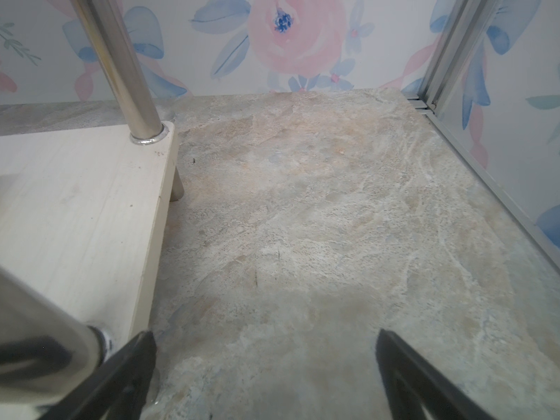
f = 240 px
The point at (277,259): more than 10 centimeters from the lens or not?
yep
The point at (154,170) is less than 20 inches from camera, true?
yep
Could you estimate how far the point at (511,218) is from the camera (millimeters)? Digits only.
240
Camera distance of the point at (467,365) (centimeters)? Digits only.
15.8
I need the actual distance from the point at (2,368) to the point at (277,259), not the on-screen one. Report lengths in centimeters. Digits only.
15.8
